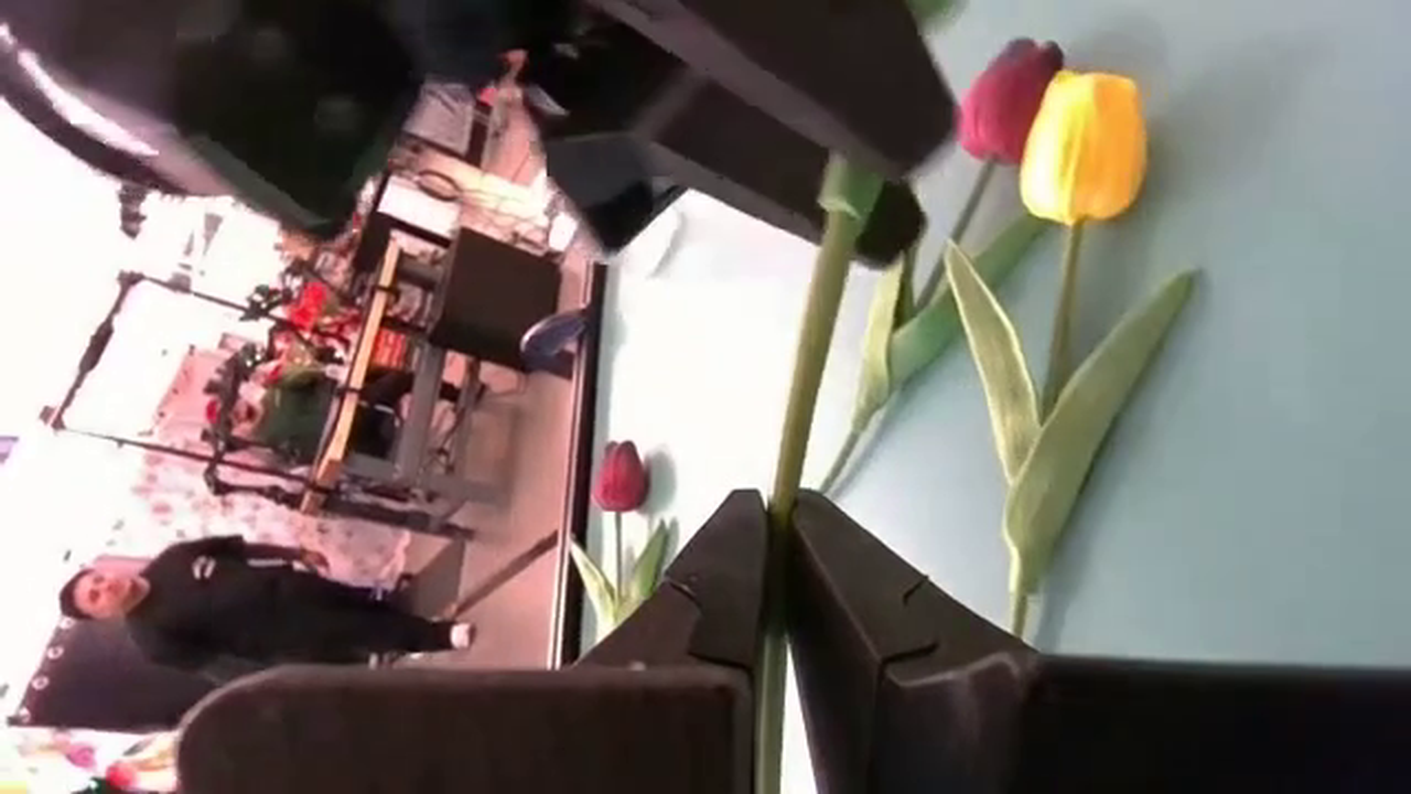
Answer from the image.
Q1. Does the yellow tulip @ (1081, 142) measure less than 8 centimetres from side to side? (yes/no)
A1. yes

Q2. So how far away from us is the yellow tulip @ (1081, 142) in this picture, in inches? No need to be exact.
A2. 8 inches

